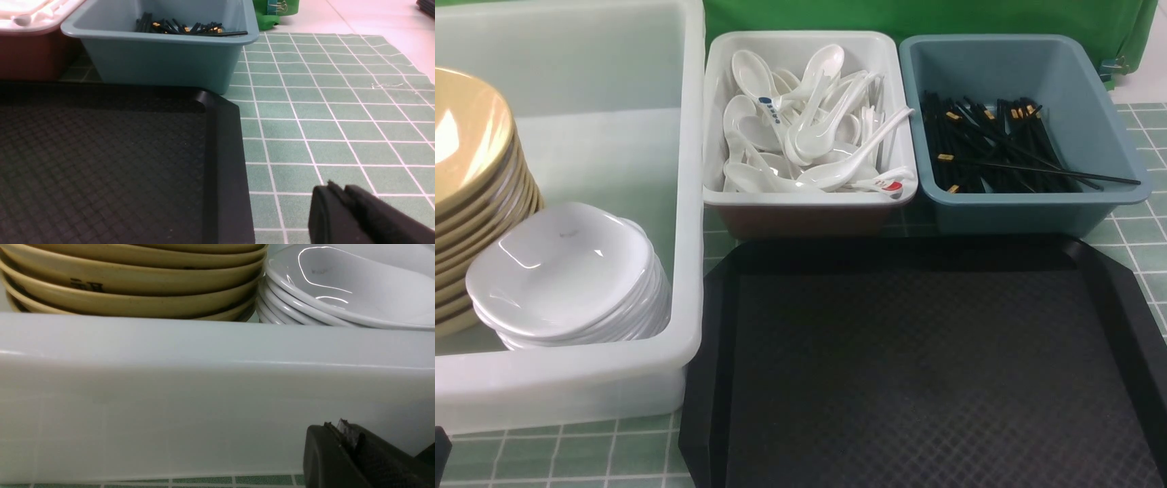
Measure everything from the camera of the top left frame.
How far is pixel (345,141) from where the picture was taken?
[a] 14 cm [b] 22 cm [c] 35 cm
[c]
Say which is nearer to the lens: the blue table at (323,118) or pixel (381,70).
[a] pixel (381,70) [b] the blue table at (323,118)
[b]
Between pixel (135,154) and the blue table at (323,118), how far is it?
[a] 23 cm [b] 51 cm [c] 15 cm [d] 34 cm
[a]
Estimate depth: pixel (135,154).
[a] 32 cm [b] 22 cm
[a]
